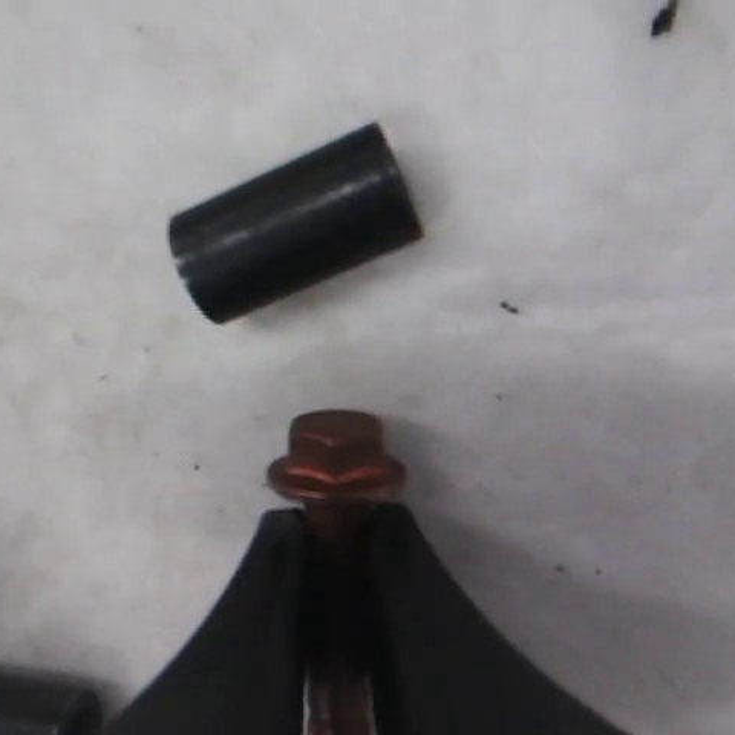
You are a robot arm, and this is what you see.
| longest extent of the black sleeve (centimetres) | 3 |
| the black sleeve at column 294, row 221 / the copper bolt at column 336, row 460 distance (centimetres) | 3 |
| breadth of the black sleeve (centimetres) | 2 |
